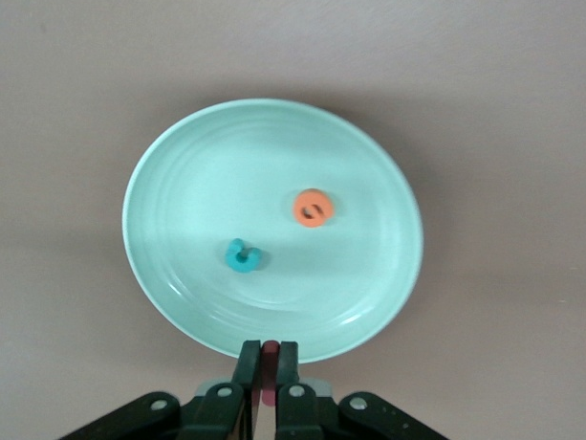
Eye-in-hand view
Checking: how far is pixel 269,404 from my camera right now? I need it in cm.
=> approx. 16.2 cm
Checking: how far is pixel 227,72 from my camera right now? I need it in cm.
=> approx. 22.4 cm
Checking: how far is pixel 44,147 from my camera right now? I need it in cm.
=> approx. 25.3 cm
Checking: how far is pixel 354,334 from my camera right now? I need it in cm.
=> approx. 27.3 cm
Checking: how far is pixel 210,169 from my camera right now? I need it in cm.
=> approx. 24.4 cm
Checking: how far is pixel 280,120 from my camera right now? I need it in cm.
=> approx. 22.3 cm
